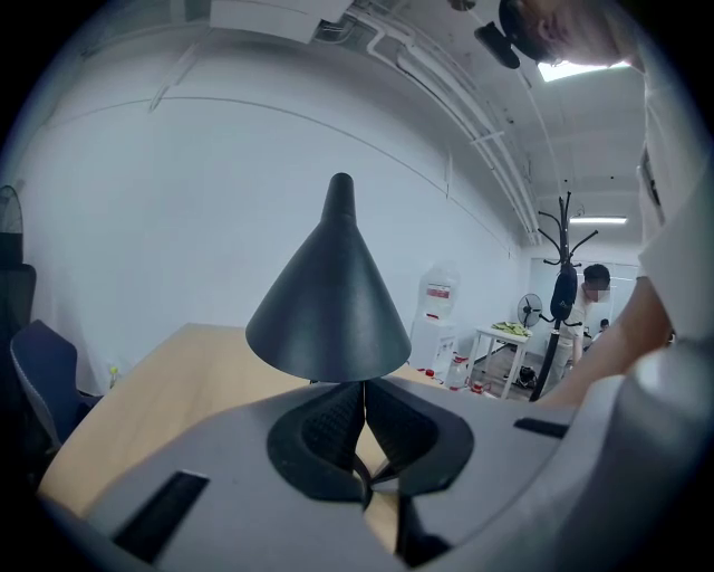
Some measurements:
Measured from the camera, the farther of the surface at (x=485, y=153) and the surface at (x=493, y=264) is the surface at (x=493, y=264).
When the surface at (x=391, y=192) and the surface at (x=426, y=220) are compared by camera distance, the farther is the surface at (x=426, y=220).
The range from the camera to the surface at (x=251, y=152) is 71 cm.
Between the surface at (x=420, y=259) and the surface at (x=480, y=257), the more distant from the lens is the surface at (x=480, y=257).
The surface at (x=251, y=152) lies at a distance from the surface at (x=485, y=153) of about 229 cm.
